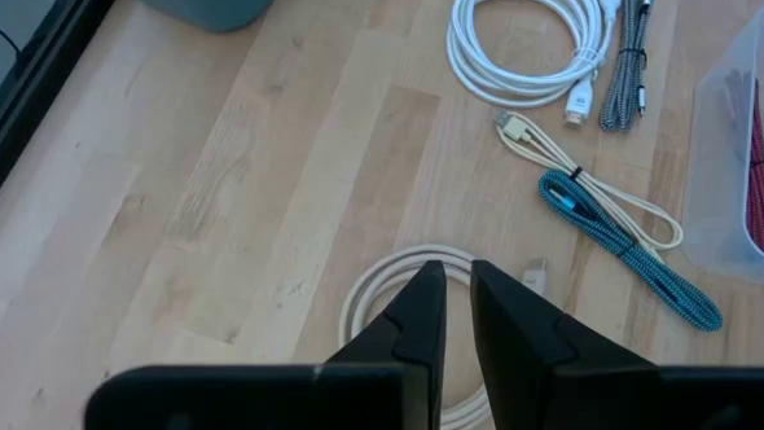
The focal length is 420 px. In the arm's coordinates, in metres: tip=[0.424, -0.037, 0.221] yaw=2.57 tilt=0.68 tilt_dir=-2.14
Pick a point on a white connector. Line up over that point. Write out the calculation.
White connector: at (580, 97)
Going straight down, the gripper lands at: (429, 320)
Offset right in the picture ≈ 0.131 m
Offset up in the picture ≈ 0.183 m
Picture right, in the arm's axes = (cos(yaw), sin(yaw)) = (cos(2.57), sin(2.57)) = (-0.841, 0.541)
Picture up, in the arm's axes = (-sin(yaw), cos(yaw)) = (-0.541, -0.841)
Move = offset right × picture right + offset up × picture up = 0.131 × (-0.841, 0.541) + 0.183 × (-0.541, -0.841) = (-0.209, -0.083) m
New position = tip + move = (0.424, -0.037) + (-0.209, -0.083) = (0.215, -0.120) m
Distance to move = √((-0.209)² + (-0.083)²) = 0.225 m
Lined up before moving (within 0.02 m)? 0.225 ≥ 0.02, so no
